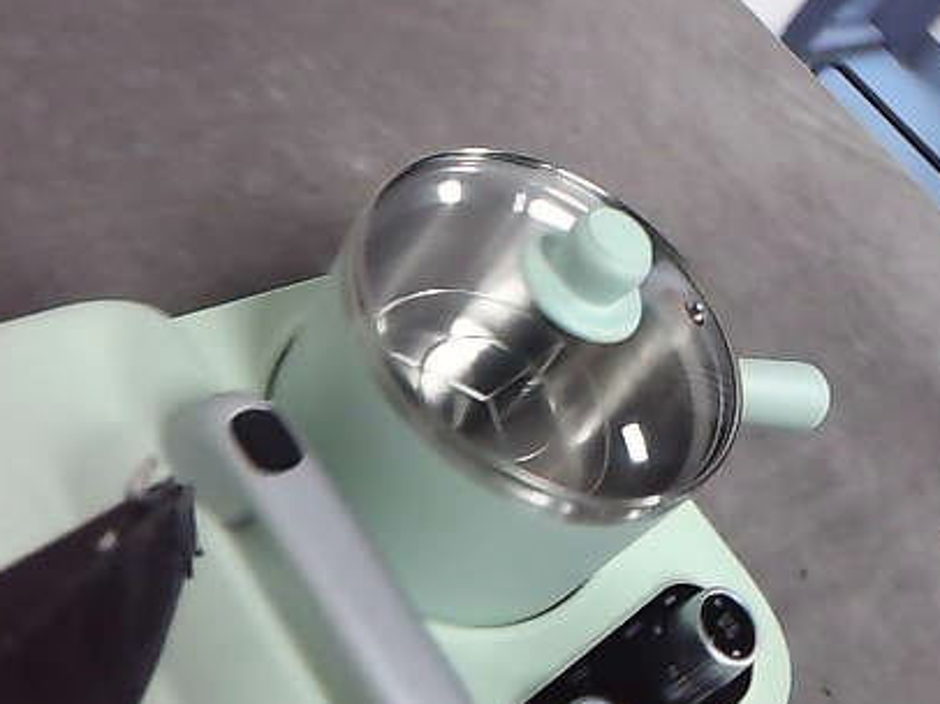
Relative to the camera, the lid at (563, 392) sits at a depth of 40 cm.
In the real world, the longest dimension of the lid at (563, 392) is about 15 cm.
